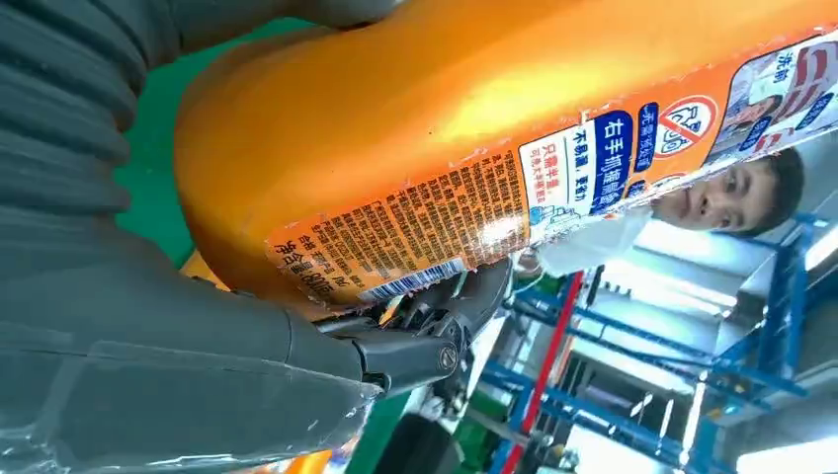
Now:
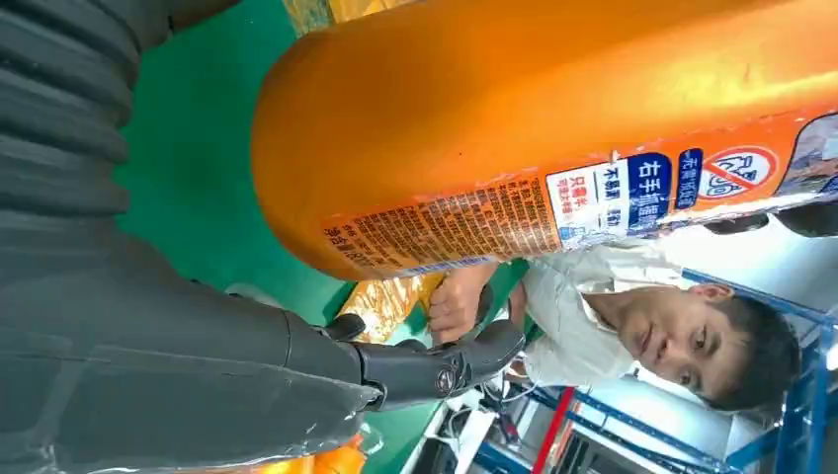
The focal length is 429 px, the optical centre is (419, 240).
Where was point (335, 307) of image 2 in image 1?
hidden
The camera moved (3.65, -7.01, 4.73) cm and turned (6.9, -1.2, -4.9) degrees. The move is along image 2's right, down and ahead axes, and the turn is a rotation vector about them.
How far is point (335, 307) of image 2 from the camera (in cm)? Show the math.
Match in image 1: hidden, so can't triangulate
Estimated depth: about 43.8 cm
